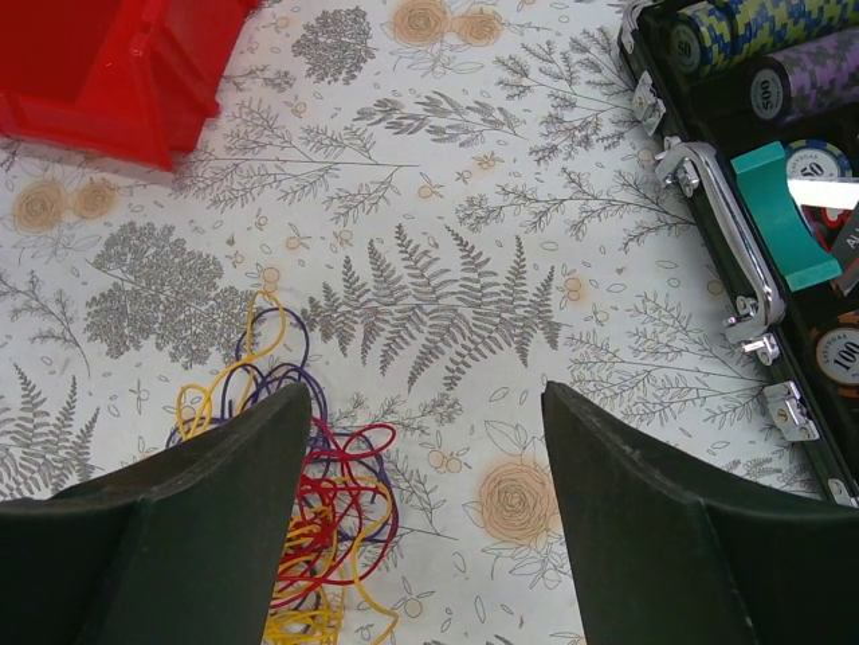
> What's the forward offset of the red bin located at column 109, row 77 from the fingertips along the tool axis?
11.6 inches more.
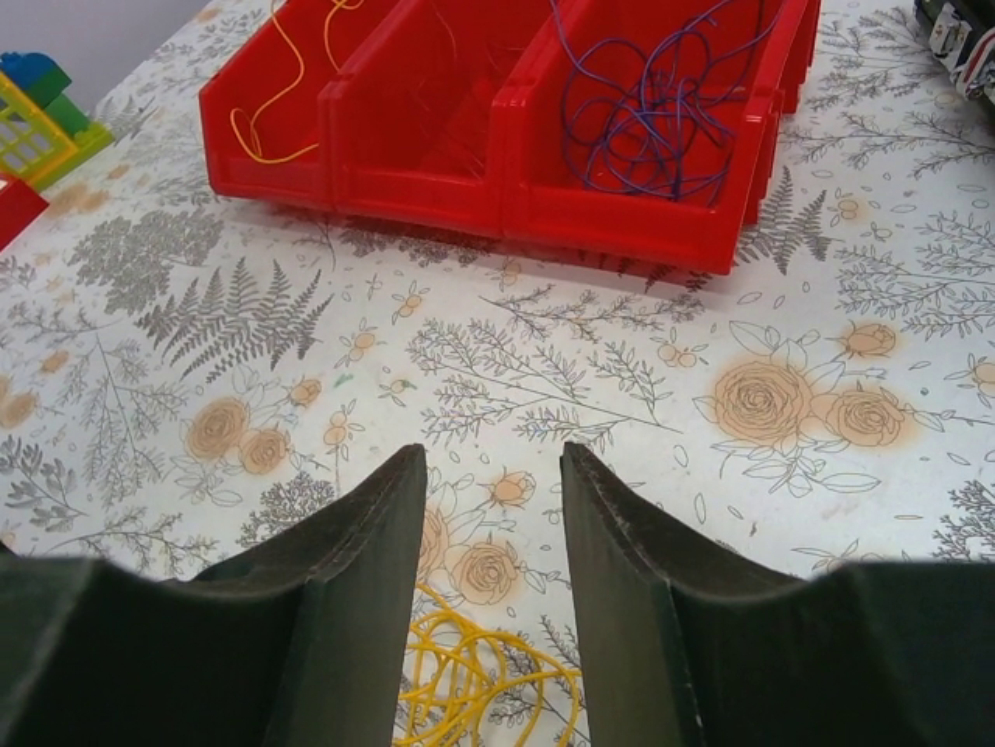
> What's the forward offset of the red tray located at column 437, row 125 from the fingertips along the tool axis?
12.9 inches more.
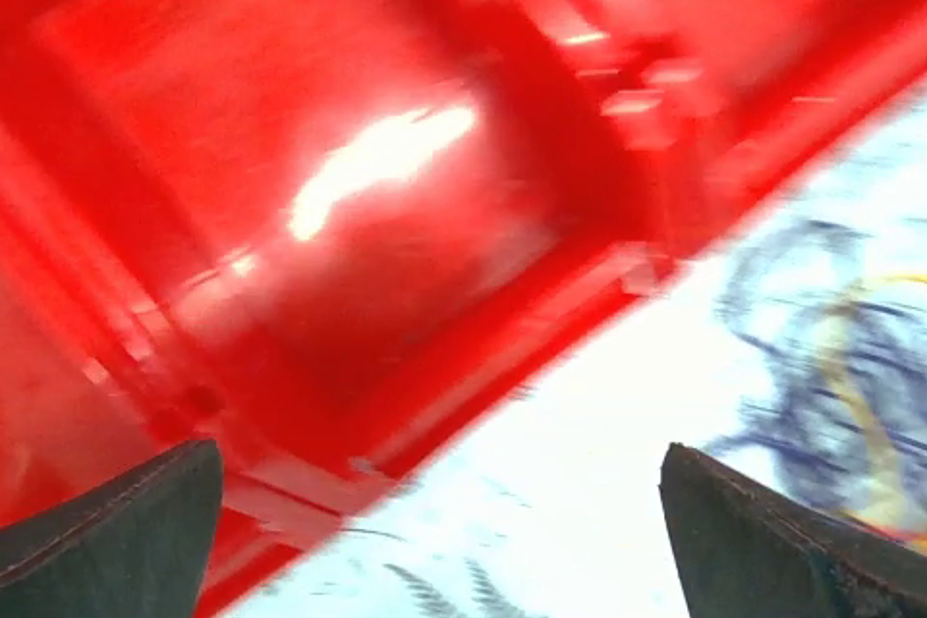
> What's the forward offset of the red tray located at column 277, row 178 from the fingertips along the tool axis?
4.2 inches more.
